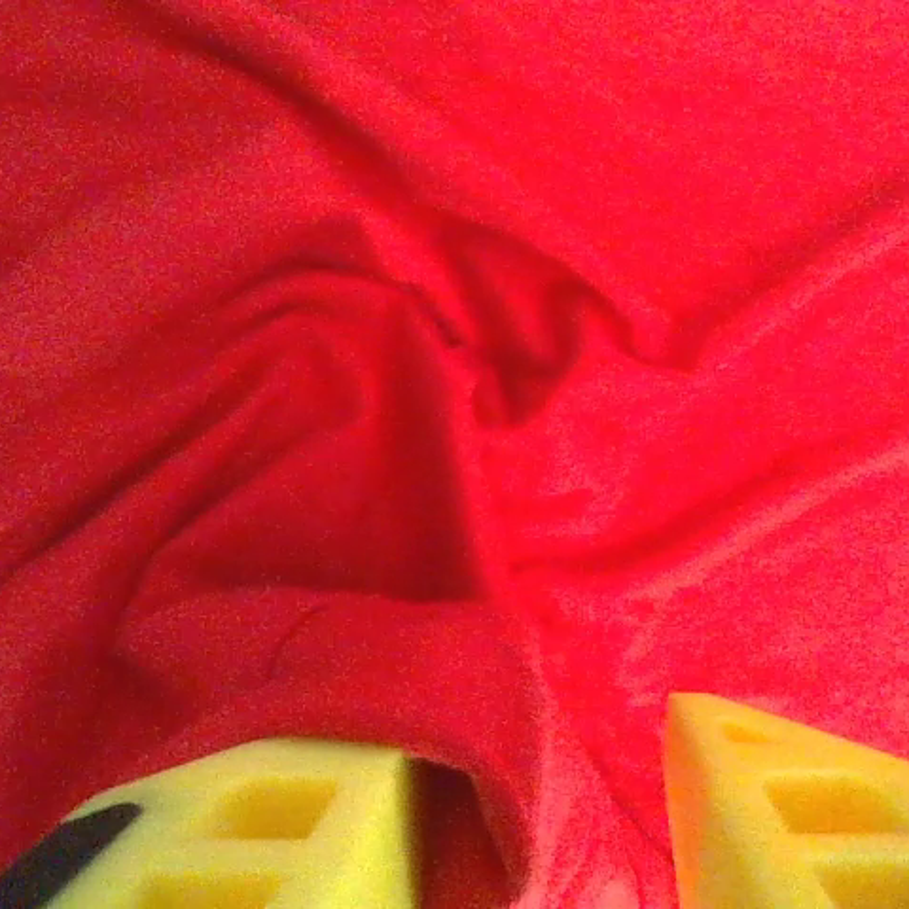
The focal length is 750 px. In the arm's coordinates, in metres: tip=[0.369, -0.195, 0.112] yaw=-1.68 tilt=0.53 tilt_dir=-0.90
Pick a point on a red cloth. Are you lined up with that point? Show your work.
Red cloth: at (453, 379)
Going straight down, the gripper lands at: (425, 597)
Error right in the image ~ 0.007 m
Error up in the image ~ 0.046 m
Image right, in the arm's axes = (cos(yaw), sin(yaw)) = (cos(-1.68), sin(-1.68)) = (-0.109, -0.994)
Image up, in the arm's axes = (-sin(yaw), cos(yaw)) = (0.994, -0.109)
Move = error right * image right + error up * image up = 0.007 * (-0.109, -0.994) + 0.046 * (0.994, -0.109) = (0.045, -0.012) m
Target = tip + move = (0.369, -0.195) + (0.045, -0.012) = (0.414, -0.207) m
Length of the move = sqrt(0.045**2 + (-0.012)**2) = 0.047 m
Lined up (within 0.02 m)? 0.047 >= 0.02, so no
